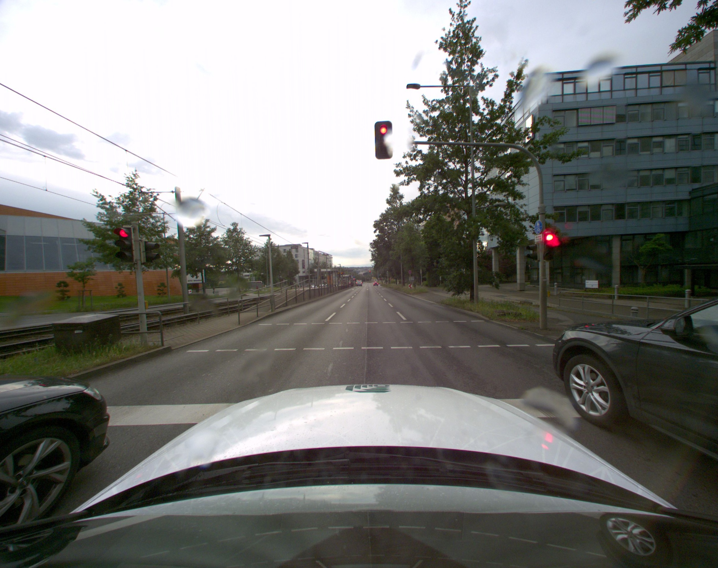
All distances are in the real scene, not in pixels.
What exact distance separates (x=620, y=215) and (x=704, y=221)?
7243 mm

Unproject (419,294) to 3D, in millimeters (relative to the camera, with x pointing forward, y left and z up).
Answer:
(30268, -6216, -1401)

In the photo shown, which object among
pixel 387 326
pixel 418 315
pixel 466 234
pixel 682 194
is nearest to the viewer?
pixel 387 326

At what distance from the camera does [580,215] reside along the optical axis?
34.3 m

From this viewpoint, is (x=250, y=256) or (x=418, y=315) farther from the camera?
(x=250, y=256)

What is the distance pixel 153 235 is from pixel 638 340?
41787 mm

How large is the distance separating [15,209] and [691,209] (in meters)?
96.2

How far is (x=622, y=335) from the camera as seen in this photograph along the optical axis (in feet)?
8.25

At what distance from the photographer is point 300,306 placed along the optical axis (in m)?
18.7

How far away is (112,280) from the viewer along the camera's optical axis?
39.9 metres

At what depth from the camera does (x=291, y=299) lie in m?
18.9

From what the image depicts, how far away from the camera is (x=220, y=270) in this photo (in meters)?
51.8

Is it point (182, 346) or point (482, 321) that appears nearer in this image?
point (182, 346)

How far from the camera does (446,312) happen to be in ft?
44.4

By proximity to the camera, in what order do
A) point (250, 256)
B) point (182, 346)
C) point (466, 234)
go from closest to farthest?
point (182, 346) < point (466, 234) < point (250, 256)

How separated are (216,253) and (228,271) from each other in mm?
9671

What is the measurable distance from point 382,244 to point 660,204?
33.4m

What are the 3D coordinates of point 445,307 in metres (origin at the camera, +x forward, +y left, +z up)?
(16.24, -4.95, -1.47)

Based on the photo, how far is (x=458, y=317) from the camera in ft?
37.9

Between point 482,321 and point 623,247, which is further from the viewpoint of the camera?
point 623,247

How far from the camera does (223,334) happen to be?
8597 millimetres

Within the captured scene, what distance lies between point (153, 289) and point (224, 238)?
1452 cm

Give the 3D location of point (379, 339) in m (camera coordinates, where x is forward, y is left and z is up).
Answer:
(7.24, -0.42, -1.52)
